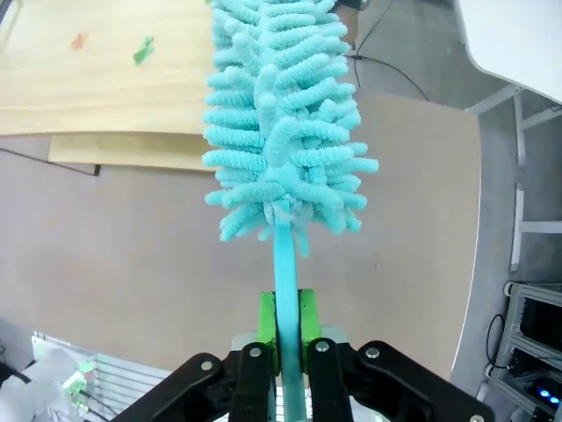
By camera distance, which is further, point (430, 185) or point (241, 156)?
point (430, 185)

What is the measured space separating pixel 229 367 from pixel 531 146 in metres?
1.80

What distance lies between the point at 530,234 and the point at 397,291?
1289mm

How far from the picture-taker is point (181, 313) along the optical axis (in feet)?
1.97

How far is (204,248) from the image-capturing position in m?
0.59

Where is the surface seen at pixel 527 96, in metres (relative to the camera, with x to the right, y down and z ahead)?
(1.338, -0.661, 1.221)

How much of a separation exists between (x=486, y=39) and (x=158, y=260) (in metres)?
0.84

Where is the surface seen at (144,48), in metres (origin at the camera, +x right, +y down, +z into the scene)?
(-0.117, -0.154, 0.242)

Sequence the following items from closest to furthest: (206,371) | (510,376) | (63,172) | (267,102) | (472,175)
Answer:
1. (206,371)
2. (267,102)
3. (472,175)
4. (63,172)
5. (510,376)

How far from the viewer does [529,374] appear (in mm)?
1175

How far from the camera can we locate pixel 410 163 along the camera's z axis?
0.53 metres

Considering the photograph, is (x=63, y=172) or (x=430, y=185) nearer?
(x=430, y=185)

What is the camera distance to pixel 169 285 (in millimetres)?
603

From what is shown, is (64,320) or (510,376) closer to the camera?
(64,320)

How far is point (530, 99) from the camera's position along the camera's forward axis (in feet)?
4.00

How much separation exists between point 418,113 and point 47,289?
92.5 centimetres

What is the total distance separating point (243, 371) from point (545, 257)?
1.82m

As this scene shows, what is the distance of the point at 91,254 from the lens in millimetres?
631

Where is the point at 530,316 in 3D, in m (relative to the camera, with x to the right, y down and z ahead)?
(1.280, 0.480, 1.182)

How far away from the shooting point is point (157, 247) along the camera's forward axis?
60.7cm

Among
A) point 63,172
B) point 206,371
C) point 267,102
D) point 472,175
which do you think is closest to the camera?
point 206,371

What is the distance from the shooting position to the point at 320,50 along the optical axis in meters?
0.12

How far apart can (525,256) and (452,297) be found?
118.3cm
